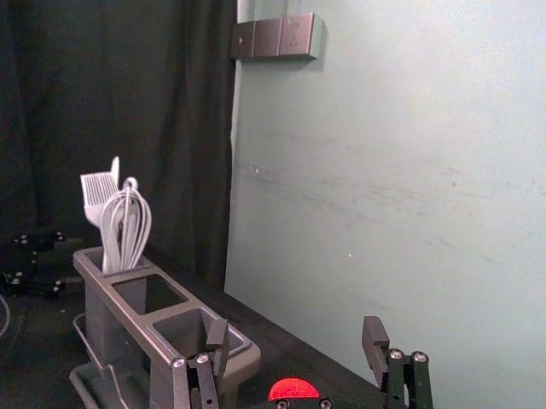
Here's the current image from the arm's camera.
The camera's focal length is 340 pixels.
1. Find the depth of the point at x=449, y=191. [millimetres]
631
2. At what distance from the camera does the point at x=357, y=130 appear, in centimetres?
73.7
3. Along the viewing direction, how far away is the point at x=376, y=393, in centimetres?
42.7
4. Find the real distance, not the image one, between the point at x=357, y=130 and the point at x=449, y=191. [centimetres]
22.7
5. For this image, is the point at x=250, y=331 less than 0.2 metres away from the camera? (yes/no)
No
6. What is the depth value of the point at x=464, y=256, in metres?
0.627
